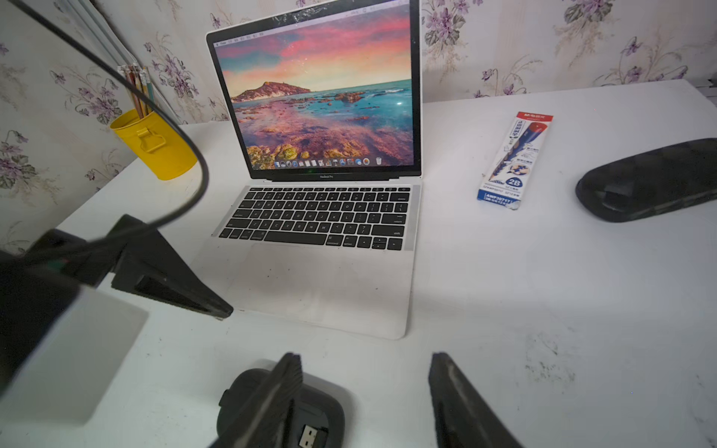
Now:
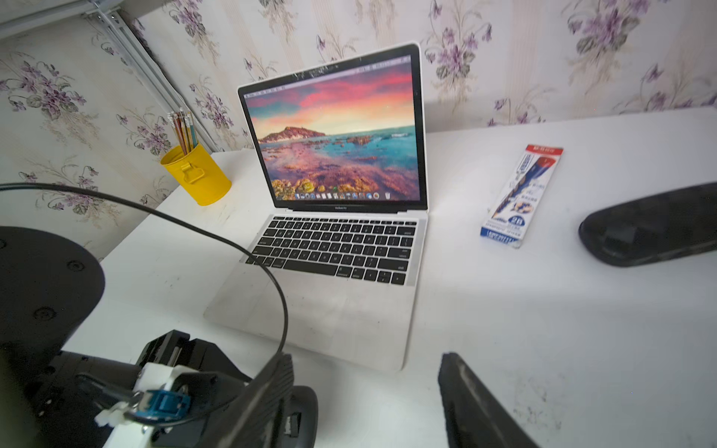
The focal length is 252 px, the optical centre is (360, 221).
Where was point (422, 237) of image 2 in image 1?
[417, 202]
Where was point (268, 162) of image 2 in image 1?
[243, 125]
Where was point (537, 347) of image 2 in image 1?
[544, 303]
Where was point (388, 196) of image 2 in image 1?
[379, 161]
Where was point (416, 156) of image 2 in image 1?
[412, 115]
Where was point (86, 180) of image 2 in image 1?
[11, 147]
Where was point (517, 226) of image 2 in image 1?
[515, 187]
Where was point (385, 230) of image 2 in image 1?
[377, 196]
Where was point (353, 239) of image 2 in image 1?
[342, 207]
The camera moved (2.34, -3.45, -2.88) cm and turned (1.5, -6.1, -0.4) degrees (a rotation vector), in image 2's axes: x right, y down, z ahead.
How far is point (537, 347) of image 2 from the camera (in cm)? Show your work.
Same point in image 1: (544, 303)
Lens distortion: small, but non-square pixels can throw off triangulation
Depth ≈ 23.9 cm
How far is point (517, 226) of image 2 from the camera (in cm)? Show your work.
Same point in image 1: (515, 187)
Lens distortion: small
Without the rotation = (515, 187) rotated by (-1.5, 6.1, 0.4) degrees = (554, 193)
Shift in x = 554 - 517 = 37 px
Pixels from centre = 554 - 360 = 194 px
Depth = (focal length * move right - pixels from centre * move ahead) / shift = (252 * 2.34 - 194 * (-2.88)) / 37 = (589.68 - (-558.72)) / 37 = 1148.4 / 37 = 31.0 cm
